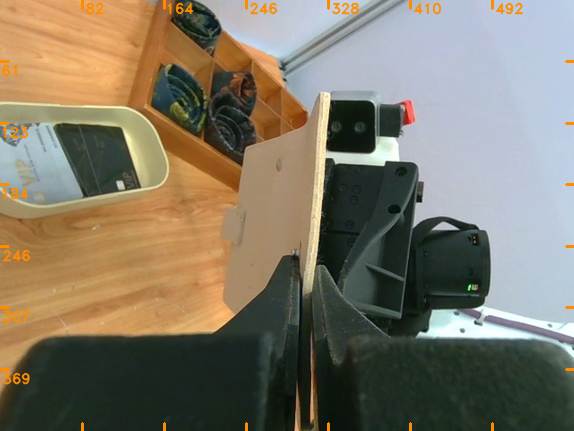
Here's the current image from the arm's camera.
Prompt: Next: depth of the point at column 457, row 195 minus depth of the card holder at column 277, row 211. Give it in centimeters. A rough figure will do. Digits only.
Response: 62

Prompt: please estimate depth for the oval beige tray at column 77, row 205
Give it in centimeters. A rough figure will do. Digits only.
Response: 39

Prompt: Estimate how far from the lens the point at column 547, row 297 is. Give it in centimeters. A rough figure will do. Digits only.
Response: 72

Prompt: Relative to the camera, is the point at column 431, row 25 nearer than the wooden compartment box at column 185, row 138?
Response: no

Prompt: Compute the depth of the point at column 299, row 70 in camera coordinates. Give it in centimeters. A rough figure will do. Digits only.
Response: 97

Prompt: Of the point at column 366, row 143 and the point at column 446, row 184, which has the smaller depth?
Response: point at column 366, row 143

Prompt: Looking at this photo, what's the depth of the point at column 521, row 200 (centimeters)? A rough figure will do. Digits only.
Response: 73

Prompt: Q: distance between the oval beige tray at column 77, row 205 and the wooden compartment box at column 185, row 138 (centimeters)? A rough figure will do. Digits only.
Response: 18

